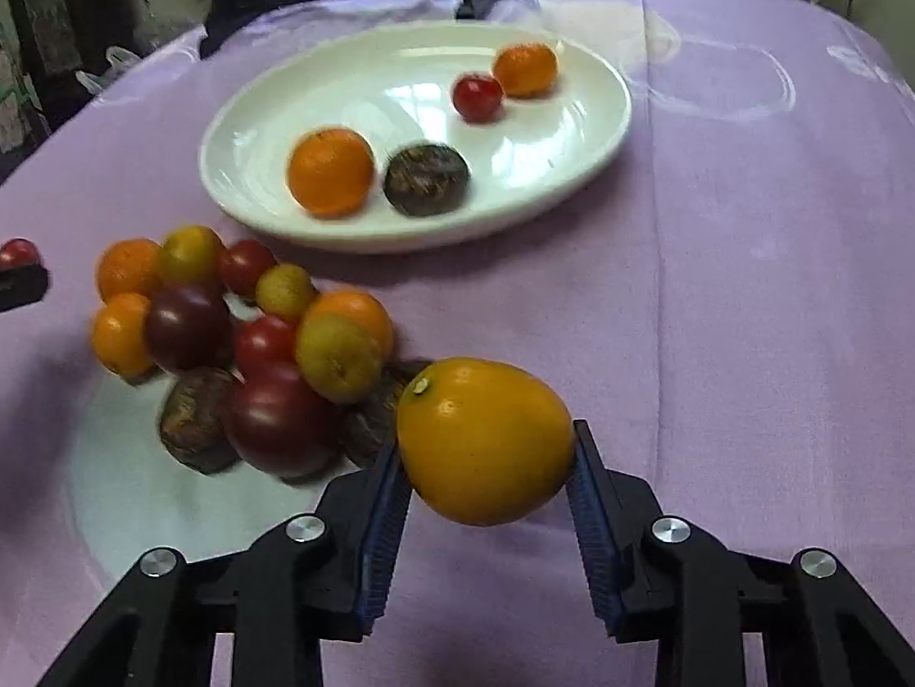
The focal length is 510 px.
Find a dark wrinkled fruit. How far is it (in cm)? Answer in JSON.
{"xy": [426, 179], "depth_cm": 22.7}
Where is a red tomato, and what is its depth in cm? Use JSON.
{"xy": [476, 94], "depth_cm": 27.8}
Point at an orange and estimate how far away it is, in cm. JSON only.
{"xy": [330, 168], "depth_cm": 22.0}
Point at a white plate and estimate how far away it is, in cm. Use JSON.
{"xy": [380, 83], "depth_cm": 33.9}
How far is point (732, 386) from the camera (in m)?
0.17
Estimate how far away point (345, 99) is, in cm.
32.8
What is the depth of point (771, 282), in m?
0.20
